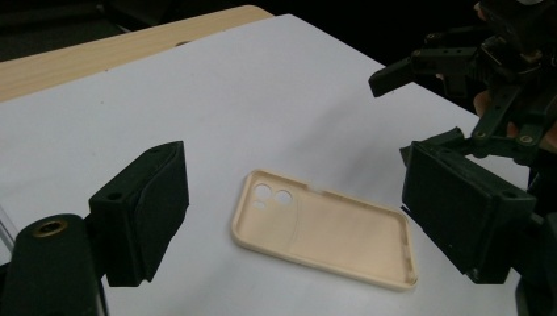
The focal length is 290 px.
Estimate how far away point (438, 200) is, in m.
0.085
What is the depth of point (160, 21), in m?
0.812
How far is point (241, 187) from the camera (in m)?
0.278
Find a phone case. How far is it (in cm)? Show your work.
Position in the image: (322, 229)
Edge pixels: (239, 204), (412, 257)
Size in pixels = sqrt((412 - 239)^2 + (257 - 204)^2) = 181 px
Actual size: about 17.1 cm
Distance from the camera = focal length * actual size / size in pixels = 290 * 17.1 / 181 = 27.4 cm
